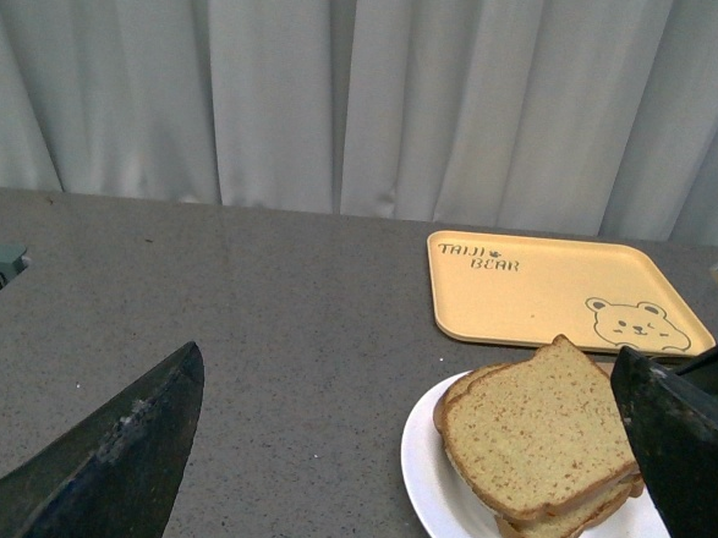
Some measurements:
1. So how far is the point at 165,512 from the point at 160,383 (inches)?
0.9 inches
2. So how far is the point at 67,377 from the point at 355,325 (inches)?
11.3 inches
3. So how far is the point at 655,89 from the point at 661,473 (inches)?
28.1 inches
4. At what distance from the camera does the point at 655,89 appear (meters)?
0.647 meters
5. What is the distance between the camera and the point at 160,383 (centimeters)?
8.2 centimeters
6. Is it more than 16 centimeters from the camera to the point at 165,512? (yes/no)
No
